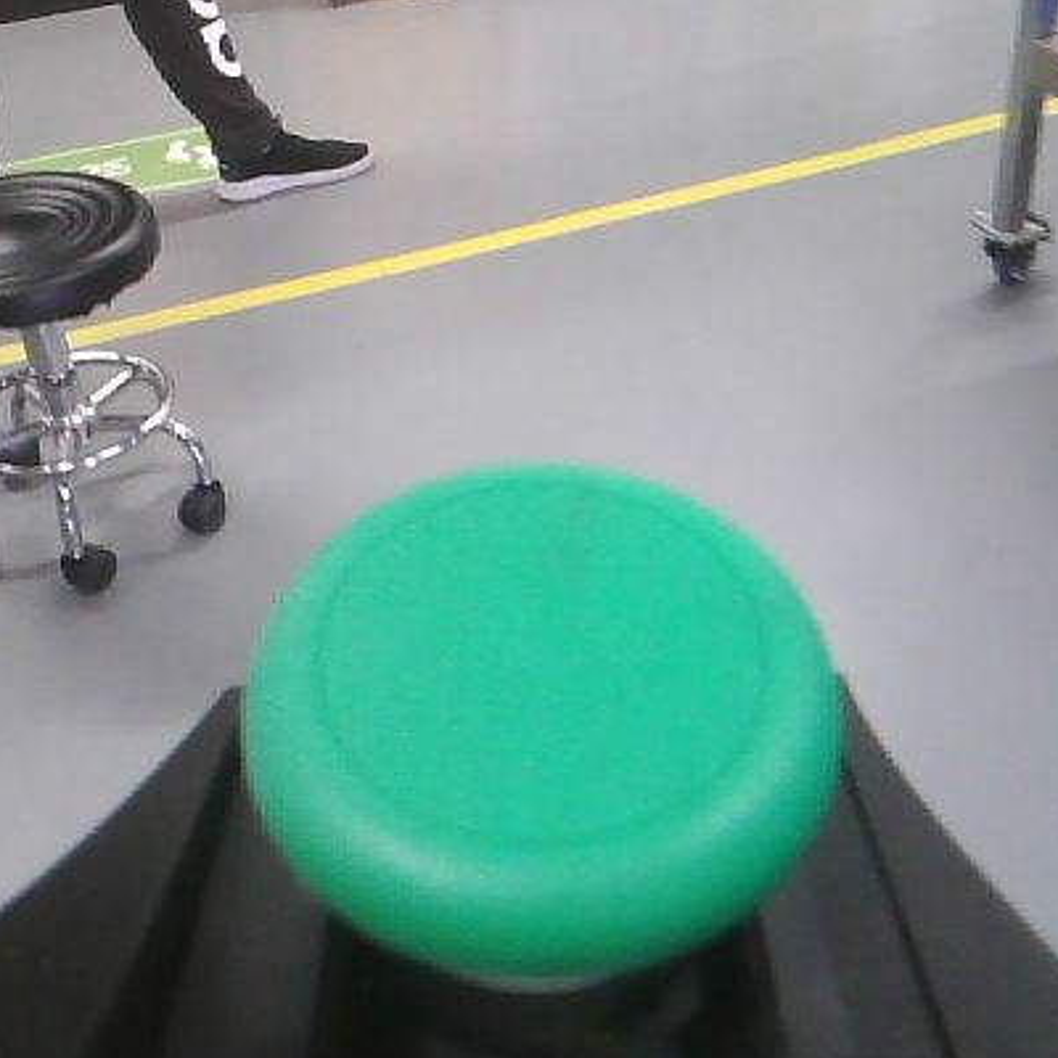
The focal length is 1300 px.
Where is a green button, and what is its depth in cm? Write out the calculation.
Position in the image: (543, 696)
Edges: (247, 723), (839, 723)
Size in the image = 839 - 247 = 592 px
True size ≈ 3.7 cm
Distance = focal length × true size / size in the image = 1300 × 3.7 / 592 = 8.1 cm
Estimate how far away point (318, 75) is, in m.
3.00
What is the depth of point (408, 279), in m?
2.21
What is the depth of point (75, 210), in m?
1.59
